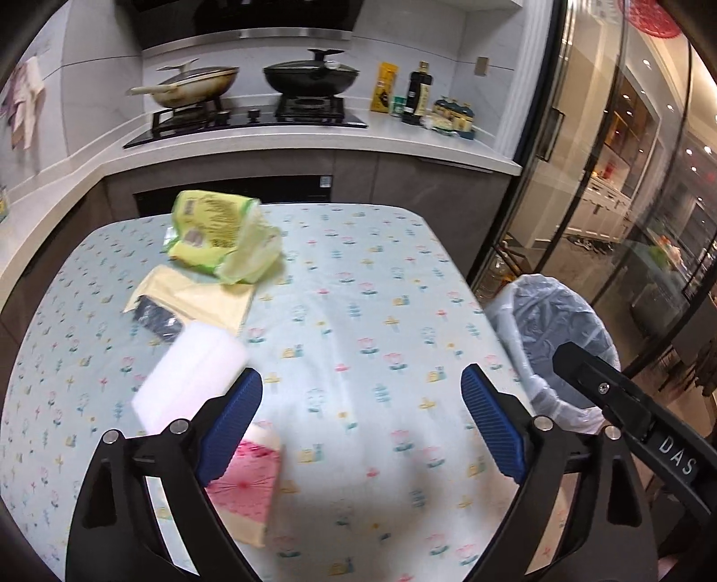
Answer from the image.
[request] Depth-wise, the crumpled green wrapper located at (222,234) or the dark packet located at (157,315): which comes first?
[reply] The dark packet.
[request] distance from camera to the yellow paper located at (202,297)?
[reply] Around 261 mm.
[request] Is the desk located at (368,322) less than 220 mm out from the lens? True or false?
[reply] False.
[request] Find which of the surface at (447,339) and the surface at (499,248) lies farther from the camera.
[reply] The surface at (499,248).
